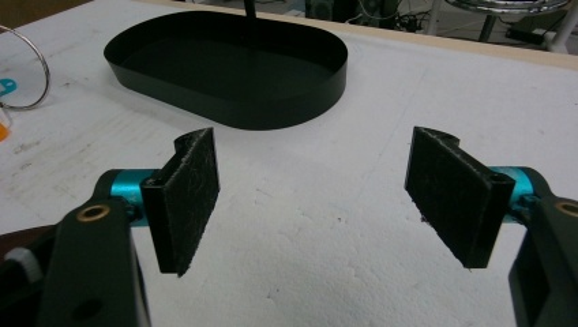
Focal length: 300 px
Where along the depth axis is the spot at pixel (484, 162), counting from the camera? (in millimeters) It's 208 mm away.
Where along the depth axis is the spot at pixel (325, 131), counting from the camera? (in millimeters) It's 248 mm away.
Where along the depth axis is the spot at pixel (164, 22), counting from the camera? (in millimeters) It's 400 mm away.
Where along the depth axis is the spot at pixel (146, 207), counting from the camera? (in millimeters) It's 71 mm away.
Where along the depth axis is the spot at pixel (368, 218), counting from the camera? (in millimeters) It's 185 mm away.
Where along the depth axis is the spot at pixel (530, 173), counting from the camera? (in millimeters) It's 83 mm away.
